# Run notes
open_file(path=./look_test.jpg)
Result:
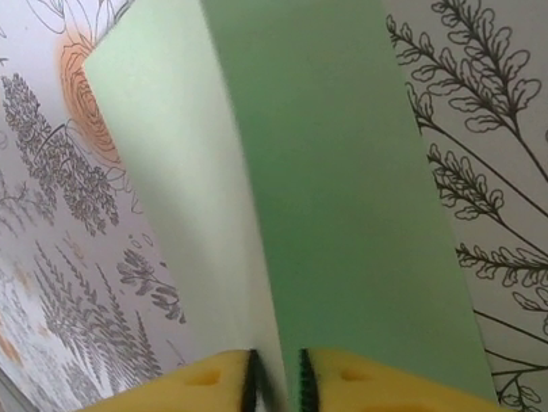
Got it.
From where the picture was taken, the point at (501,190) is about 8 cm away.
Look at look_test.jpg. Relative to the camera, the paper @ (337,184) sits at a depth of 9 cm.
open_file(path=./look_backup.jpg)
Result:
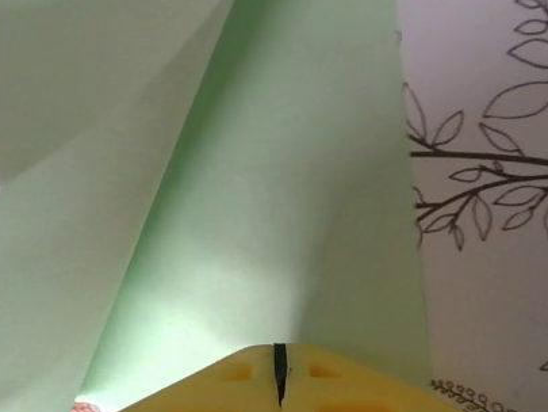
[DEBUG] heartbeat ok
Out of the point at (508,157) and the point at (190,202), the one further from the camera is the point at (190,202).
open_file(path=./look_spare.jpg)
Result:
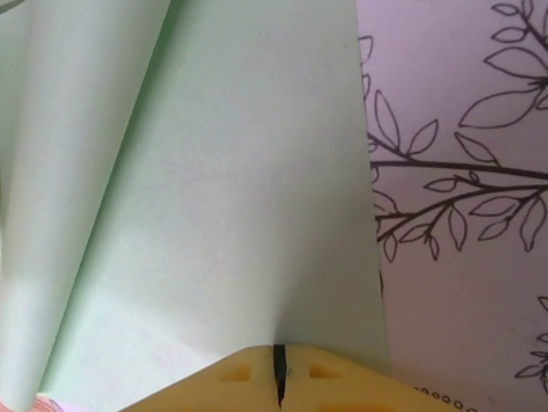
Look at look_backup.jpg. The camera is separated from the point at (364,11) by 7 cm.
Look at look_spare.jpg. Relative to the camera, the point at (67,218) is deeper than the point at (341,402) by 2 cm.
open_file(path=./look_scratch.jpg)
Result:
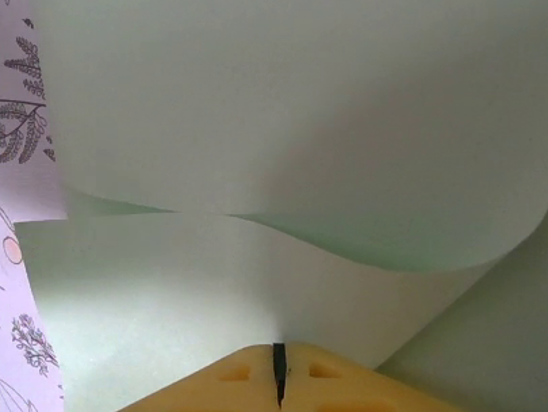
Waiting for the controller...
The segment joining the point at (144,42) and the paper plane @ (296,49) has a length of 3 cm.
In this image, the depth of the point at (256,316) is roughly 9 cm.
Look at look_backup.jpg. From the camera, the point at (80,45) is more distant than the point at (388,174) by 2 cm.
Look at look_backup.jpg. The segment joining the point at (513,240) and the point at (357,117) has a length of 3 cm.
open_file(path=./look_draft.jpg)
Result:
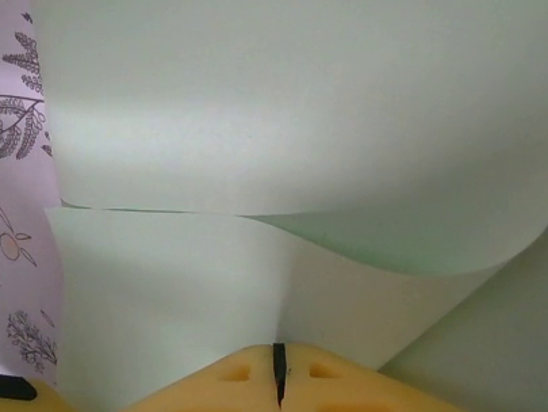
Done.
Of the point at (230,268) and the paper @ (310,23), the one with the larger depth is the point at (230,268).
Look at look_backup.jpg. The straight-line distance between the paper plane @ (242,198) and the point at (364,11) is 4 cm.
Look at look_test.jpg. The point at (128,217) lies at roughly 18 cm from the camera.
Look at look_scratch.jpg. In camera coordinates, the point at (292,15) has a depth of 8 cm.
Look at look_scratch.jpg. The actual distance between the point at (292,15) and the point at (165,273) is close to 6 cm.
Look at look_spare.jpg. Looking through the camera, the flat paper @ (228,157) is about 8 cm away.
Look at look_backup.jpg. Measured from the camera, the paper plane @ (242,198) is 9 cm away.
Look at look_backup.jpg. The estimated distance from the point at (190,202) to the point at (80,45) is 4 cm.
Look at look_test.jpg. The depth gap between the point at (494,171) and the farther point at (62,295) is 20 cm.
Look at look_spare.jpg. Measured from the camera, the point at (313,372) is 8 cm away.
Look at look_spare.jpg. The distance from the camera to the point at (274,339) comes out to 9 cm.
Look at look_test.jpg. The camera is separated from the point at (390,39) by 8 cm.
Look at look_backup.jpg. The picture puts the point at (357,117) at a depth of 8 cm.
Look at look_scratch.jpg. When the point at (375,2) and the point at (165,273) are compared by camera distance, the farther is the point at (165,273).
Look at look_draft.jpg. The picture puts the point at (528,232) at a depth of 7 cm.
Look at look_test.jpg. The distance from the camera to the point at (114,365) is 27 cm.
